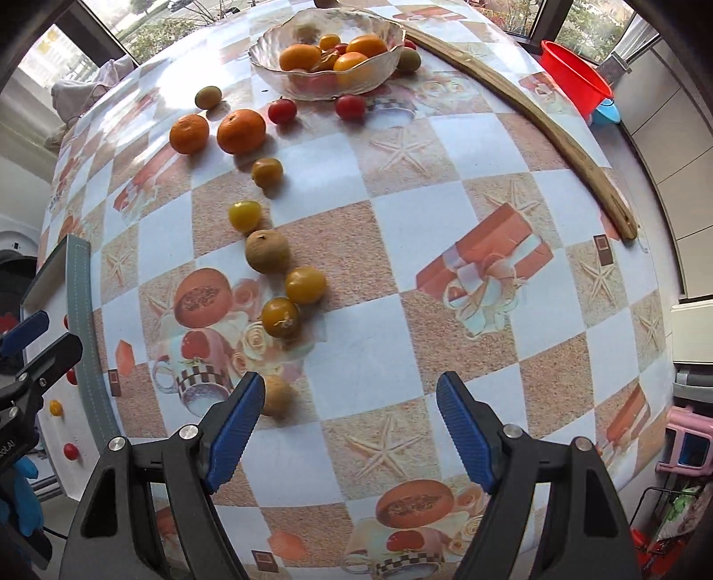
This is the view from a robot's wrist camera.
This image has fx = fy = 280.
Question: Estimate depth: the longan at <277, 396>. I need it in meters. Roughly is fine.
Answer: 0.14 meters

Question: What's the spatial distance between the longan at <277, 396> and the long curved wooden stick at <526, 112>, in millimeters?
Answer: 294 millimeters

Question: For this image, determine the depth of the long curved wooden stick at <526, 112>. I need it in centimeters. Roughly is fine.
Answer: 16 centimeters

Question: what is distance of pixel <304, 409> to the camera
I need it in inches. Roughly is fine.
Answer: 6 inches

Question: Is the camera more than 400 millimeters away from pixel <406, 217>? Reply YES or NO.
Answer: NO

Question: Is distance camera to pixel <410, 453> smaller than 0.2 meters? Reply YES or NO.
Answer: YES

